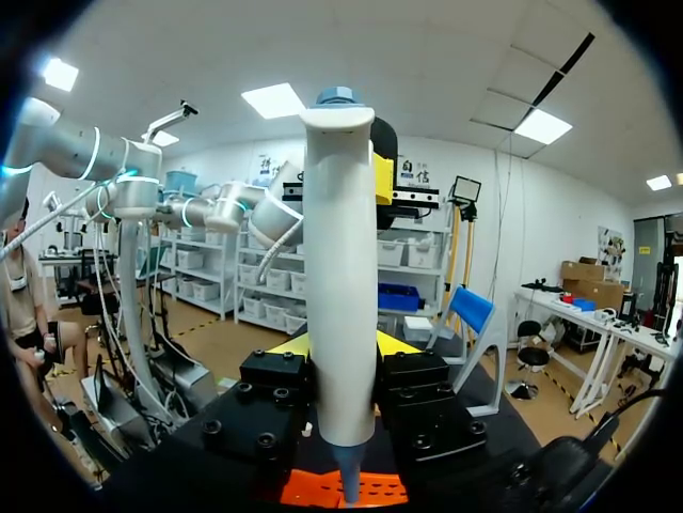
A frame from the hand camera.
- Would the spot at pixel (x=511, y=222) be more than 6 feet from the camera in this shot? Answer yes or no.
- Yes.
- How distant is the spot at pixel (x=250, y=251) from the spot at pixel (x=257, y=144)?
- Around 5.8 feet.
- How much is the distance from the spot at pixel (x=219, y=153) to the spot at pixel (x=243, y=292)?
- Around 8.0 feet.
